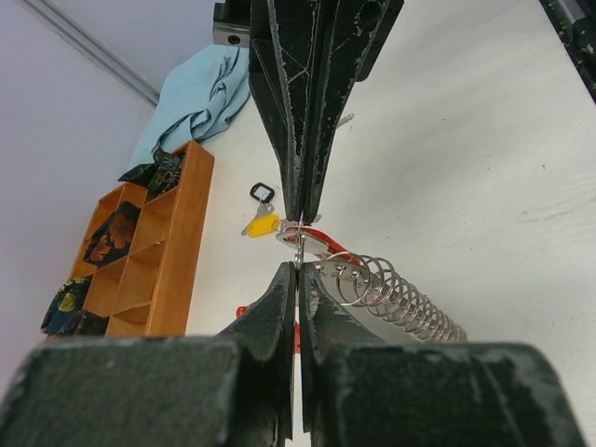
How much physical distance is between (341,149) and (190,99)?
365 mm

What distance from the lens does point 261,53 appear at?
0.15 meters

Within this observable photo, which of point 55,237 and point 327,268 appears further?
point 55,237

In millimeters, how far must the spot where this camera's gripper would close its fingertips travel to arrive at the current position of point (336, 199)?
237

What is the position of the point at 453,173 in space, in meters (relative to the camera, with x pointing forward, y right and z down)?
(0.312, 0.129, -0.042)

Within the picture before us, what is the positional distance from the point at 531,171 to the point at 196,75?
0.60 m

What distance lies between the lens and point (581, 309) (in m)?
0.22

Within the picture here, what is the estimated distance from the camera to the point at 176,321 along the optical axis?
1.363 ft

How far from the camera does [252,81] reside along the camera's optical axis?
0.571ft

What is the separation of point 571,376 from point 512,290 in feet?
0.19

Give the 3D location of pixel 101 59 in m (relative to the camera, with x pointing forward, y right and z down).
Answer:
(0.753, -0.423, -0.343)

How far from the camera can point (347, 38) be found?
0.402 feet

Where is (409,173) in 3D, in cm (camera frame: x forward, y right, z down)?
(34.0, 9.9, -4.6)

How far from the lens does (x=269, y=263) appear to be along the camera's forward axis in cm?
39.4

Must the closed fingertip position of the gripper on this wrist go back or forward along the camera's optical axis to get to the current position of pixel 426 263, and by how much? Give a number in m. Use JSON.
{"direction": "forward", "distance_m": 0.140}

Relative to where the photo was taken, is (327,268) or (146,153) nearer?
(327,268)

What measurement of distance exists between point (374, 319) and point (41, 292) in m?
0.54

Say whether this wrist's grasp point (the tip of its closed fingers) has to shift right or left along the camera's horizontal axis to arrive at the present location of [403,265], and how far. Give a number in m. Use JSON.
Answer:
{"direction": "right", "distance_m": 0.085}

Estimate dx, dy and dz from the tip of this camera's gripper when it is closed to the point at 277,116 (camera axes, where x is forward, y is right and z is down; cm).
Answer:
(1.9, -1.0, -6.8)

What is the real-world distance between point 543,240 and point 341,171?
20.4 cm

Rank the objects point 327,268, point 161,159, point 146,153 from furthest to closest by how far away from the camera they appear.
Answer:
point 146,153 > point 161,159 > point 327,268

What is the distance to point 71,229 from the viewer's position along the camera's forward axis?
62.2 cm

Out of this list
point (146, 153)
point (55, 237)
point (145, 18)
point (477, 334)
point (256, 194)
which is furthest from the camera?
point (145, 18)

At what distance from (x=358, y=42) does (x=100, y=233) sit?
0.51m

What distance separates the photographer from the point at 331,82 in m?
0.13

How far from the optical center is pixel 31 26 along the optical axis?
2.162ft

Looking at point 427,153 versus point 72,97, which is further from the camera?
point 72,97
